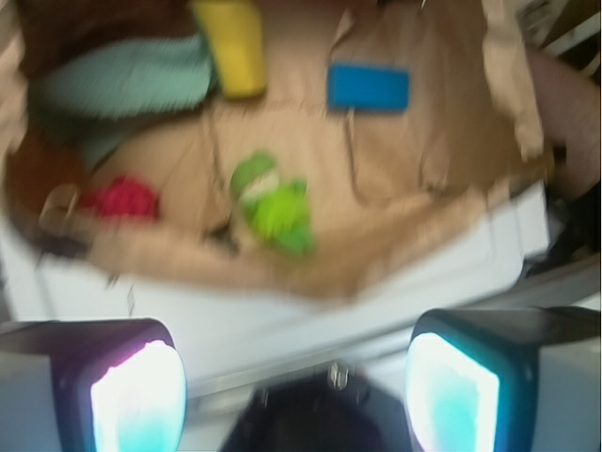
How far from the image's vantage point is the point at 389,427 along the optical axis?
227mm

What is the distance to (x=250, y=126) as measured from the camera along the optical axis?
244 millimetres

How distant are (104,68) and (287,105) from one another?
0.131 meters

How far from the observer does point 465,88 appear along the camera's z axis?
0.690ft

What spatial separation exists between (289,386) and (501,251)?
220mm

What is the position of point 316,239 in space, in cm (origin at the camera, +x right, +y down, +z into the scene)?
(2.3, 0.8, 24.5)

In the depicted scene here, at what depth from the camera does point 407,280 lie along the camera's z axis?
259 millimetres

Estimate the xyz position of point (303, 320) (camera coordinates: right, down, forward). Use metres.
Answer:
(0.013, 0.072, 0.247)

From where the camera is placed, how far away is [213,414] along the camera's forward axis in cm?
23.8

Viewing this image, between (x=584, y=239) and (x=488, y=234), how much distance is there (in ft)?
0.390

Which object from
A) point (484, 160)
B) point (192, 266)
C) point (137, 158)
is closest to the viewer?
point (192, 266)

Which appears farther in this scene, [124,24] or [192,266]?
[124,24]

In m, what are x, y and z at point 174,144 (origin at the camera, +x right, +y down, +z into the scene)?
(-0.085, -0.065, 0.234)

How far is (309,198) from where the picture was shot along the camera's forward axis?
251mm

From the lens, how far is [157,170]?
23.3 centimetres

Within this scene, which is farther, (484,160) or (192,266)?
(484,160)

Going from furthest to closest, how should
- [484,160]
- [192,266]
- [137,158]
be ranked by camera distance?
1. [137,158]
2. [484,160]
3. [192,266]

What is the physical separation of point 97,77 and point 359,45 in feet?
0.648

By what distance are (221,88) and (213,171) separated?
65 mm

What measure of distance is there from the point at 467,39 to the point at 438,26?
0.031m

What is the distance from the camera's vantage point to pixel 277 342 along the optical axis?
244 mm

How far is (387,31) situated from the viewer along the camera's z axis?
24.9cm
